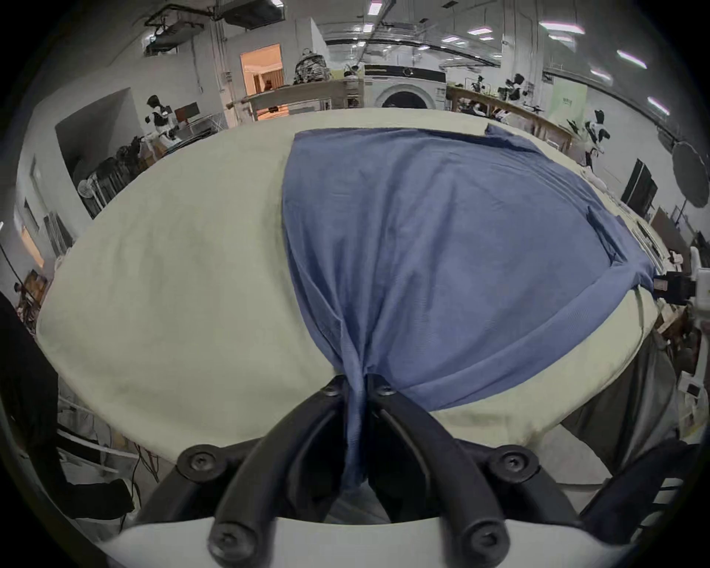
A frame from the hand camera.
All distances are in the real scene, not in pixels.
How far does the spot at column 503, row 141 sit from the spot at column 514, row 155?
42 mm
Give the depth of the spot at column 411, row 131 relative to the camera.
329 mm
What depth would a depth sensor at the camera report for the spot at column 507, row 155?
328 mm
